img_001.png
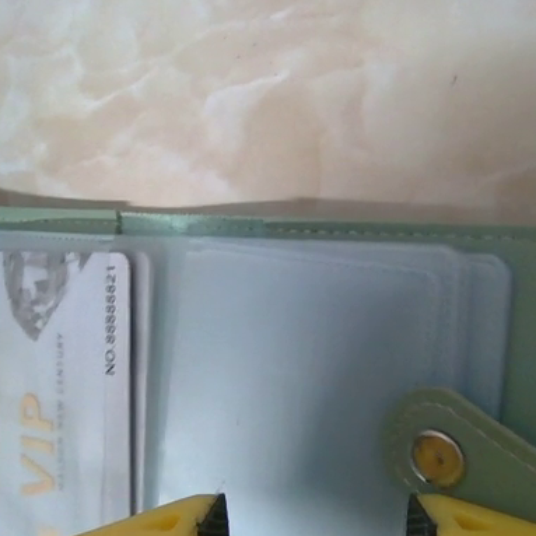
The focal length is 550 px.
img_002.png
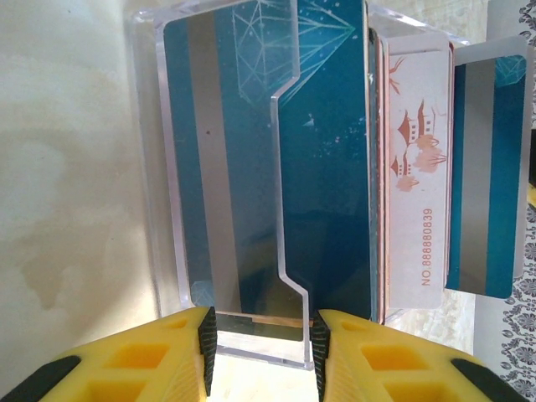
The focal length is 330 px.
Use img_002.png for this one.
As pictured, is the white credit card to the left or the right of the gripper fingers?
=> Right.
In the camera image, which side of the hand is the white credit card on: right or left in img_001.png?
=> Left.
